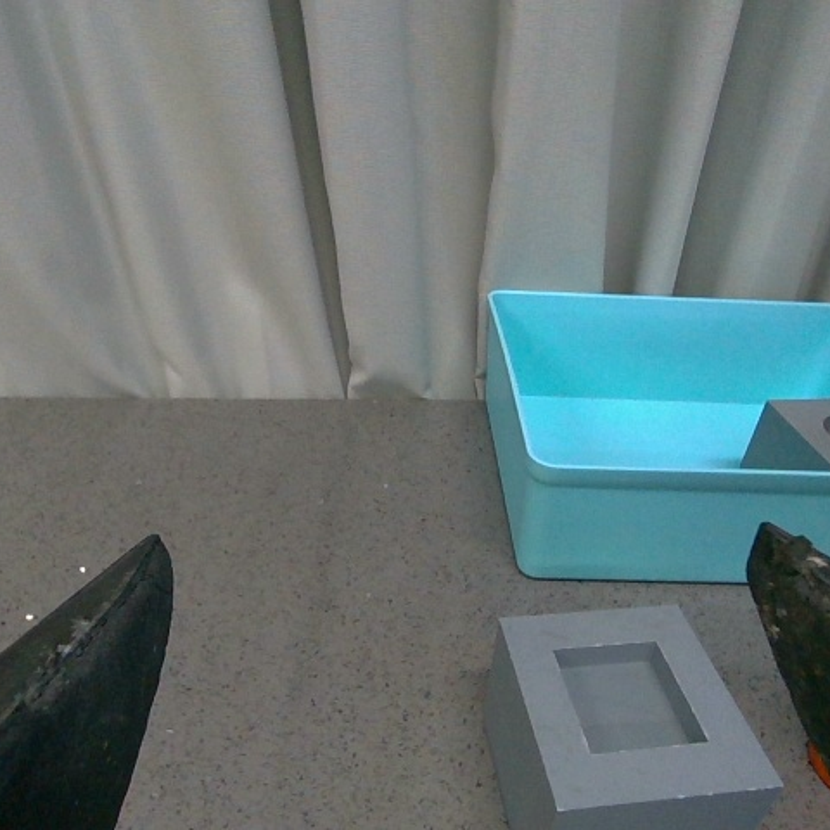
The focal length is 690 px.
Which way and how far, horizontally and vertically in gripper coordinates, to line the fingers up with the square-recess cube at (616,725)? Right: 3.5 in, down: 7.6 in.
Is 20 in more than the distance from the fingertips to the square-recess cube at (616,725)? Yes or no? Yes.
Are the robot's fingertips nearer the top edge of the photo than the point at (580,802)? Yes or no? Yes.
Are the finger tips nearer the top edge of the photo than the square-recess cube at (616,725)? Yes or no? Yes.
